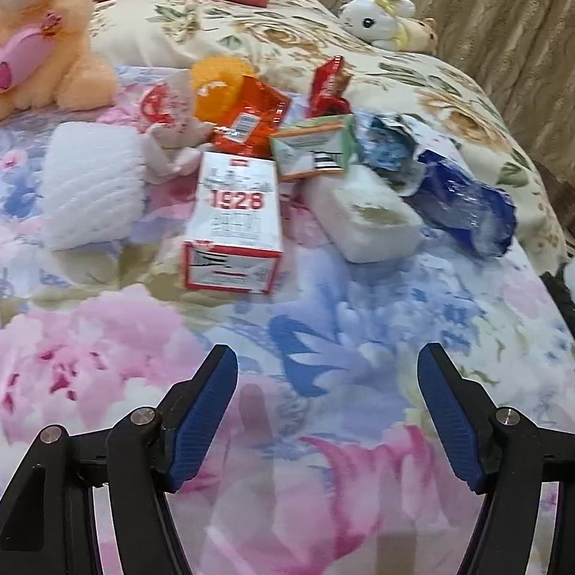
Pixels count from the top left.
Suppose the image is rotated 180 degrees. Which of the orange wrapper at 252,113 or the rabbit plush would end up nearer the top edge?
Answer:
The orange wrapper
Would a robot be mistaken if it reported that the rabbit plush appears left of the orange wrapper at 252,113 in the camera image?
Answer:
Yes
After rotating the image 180 degrees, is the white foam block at 369,219 on the right or left of the orange wrapper at 252,113?
Answer:
Left
Stitching this image onto the right end of a panorama, would the rabbit plush sit nearer the stitch line than the far edge?
Answer:
No
